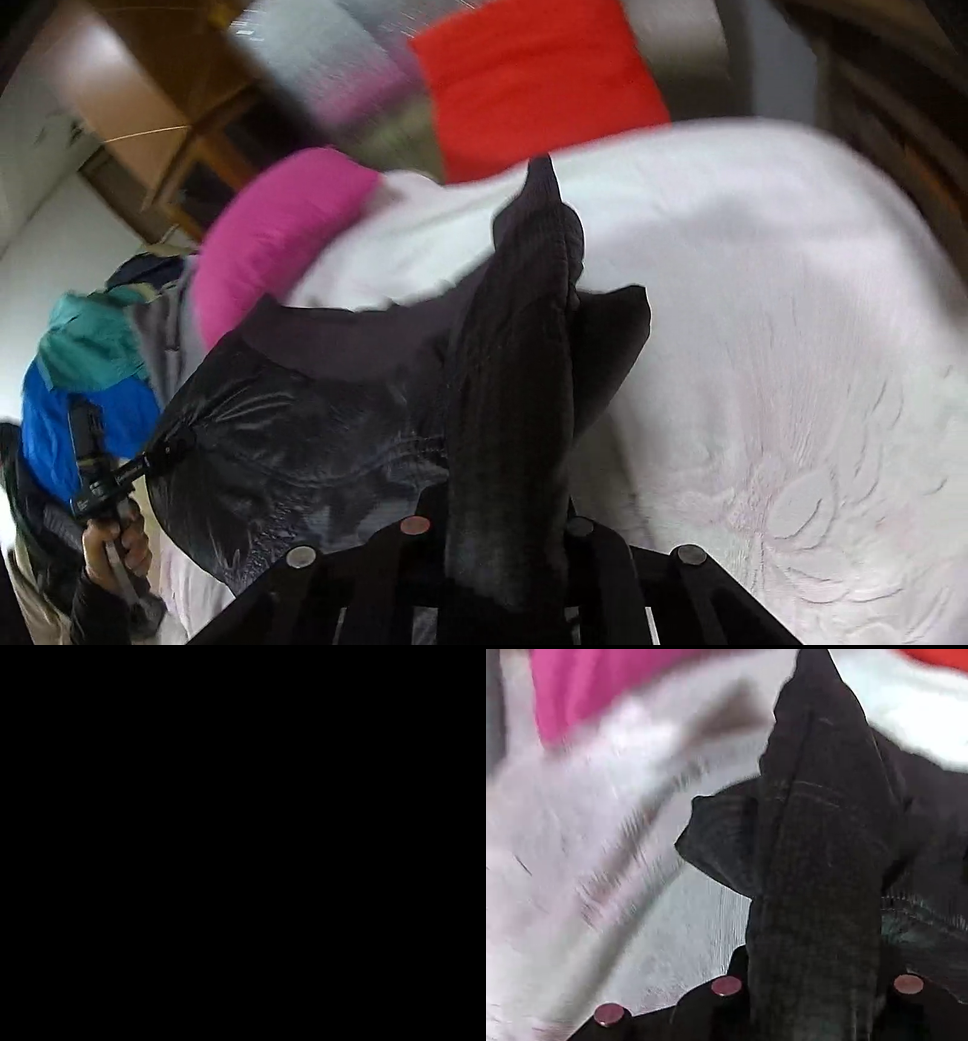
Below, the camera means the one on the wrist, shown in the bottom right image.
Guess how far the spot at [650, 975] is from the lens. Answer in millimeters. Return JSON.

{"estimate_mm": 227}

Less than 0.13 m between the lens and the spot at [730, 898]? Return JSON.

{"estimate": false}

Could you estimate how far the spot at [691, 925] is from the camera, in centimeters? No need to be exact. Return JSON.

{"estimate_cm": 25}

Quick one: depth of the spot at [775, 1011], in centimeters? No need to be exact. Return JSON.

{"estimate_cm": 7}

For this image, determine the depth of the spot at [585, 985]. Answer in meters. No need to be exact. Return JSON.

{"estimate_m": 0.22}

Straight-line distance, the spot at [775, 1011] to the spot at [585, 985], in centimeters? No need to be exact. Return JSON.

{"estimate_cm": 18}

